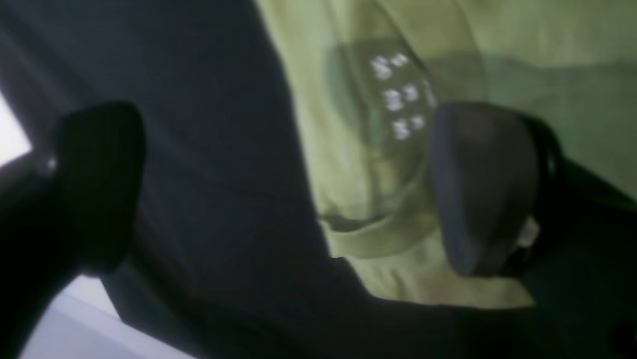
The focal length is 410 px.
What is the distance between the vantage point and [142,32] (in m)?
0.27

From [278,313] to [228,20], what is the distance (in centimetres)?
25.7

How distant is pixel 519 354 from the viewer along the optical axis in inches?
9.75

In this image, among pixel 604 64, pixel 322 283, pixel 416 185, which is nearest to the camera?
pixel 604 64

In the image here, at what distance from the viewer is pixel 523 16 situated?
151mm

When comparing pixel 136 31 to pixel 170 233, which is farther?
pixel 170 233

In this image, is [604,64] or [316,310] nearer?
[604,64]

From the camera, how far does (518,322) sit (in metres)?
0.23

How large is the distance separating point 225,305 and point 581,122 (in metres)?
0.36

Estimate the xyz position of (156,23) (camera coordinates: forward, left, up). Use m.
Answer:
(0.253, 0.104, 0.101)

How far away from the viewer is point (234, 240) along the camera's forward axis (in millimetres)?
345

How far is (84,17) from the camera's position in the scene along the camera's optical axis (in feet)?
0.95

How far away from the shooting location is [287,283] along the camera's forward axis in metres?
0.34

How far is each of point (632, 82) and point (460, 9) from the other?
6.4cm

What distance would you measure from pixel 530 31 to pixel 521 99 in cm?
2.7

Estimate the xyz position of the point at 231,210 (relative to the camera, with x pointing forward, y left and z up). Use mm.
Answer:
(324, 69, -24)

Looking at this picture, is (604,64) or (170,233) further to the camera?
(170,233)

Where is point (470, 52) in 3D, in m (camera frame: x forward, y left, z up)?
(0.167, -0.062, 0.052)

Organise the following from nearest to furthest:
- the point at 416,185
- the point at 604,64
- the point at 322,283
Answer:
1. the point at 604,64
2. the point at 416,185
3. the point at 322,283

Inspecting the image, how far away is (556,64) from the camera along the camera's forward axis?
154mm

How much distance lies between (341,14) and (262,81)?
0.07m

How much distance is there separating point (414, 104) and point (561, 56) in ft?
0.20

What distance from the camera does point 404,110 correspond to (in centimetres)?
19.3
